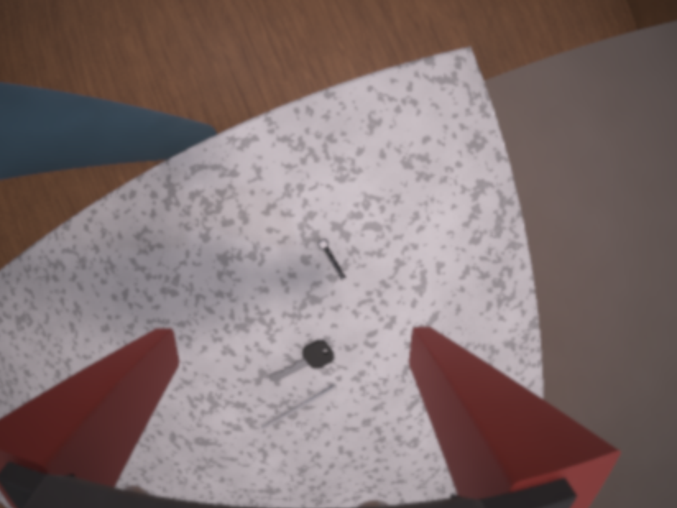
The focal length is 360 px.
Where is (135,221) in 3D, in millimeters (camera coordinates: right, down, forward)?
(-132, -23, 209)

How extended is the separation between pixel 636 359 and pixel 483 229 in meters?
0.59

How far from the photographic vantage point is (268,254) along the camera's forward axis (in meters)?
0.22

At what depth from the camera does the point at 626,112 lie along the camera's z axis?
377 mm

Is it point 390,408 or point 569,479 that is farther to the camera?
point 390,408

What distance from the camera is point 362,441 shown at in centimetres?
26.8

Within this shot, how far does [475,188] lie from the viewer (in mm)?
218

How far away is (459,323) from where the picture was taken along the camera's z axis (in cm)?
24.3

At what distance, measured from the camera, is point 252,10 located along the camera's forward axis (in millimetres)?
749

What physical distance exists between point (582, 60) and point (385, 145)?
475 millimetres

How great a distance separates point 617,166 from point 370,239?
49.7 cm

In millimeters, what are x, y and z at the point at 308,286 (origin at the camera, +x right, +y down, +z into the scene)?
(-19, 21, 229)

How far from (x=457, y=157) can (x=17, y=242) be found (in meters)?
1.29

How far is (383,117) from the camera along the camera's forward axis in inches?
8.01

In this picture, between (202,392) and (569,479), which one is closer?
(569,479)

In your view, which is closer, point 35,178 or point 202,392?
point 202,392

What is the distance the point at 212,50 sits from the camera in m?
0.77
